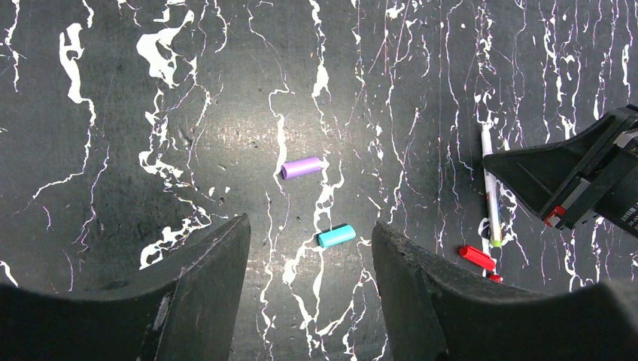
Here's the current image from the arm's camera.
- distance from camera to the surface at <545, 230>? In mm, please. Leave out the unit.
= 376
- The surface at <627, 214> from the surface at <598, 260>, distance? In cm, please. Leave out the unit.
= 24.3
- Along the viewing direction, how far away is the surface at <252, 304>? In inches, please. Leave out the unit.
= 10.3
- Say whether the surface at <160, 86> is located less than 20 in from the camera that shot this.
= yes
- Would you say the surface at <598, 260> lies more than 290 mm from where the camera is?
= yes
